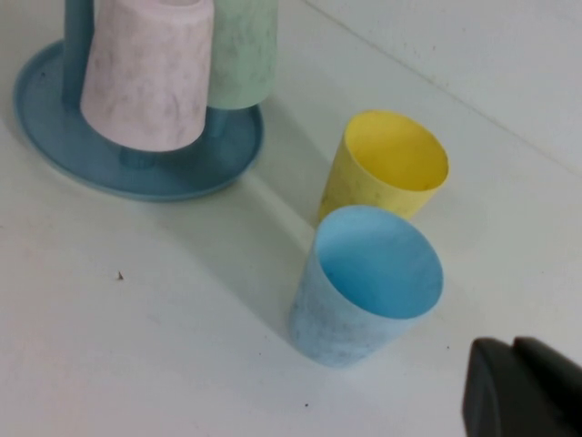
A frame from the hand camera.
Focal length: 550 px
[request] From this vantage point, how far off is pixel (349, 66) in mm?
[reply] ~563 millimetres
[request] Identify whichever of pixel (18, 234) and pixel (61, 99) lies farther from the camera.
[reply] pixel (61, 99)
[request] The stand at (55, 119) — depth in mm?
[reply] ~399 millimetres
[request] how about pixel (351, 104), is it farther than 1100 millimetres from the camera
[reply] nope
[request] Range to pixel (354, 412) in mm?
[reply] ~337 millimetres
[request] From where this photo was taken, how far away is pixel (57, 187) in mm?
[reply] ~370 millimetres
[request] How far does pixel (57, 187) sit from the stand at (55, 119) in mm?
[reply] ~60 millimetres
